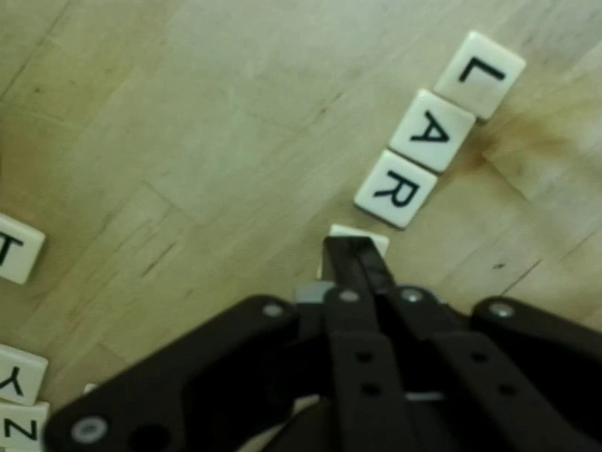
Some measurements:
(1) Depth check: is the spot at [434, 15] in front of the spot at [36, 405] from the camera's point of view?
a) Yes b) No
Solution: a
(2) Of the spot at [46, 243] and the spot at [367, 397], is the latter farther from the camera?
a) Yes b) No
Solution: b
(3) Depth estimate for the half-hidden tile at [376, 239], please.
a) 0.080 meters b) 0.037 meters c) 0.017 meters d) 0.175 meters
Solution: d
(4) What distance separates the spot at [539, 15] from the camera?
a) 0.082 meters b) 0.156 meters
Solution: b
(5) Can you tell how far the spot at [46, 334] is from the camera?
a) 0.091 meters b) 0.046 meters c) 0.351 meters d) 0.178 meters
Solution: d
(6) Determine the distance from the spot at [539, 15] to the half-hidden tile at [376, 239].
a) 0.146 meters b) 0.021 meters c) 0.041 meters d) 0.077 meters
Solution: d
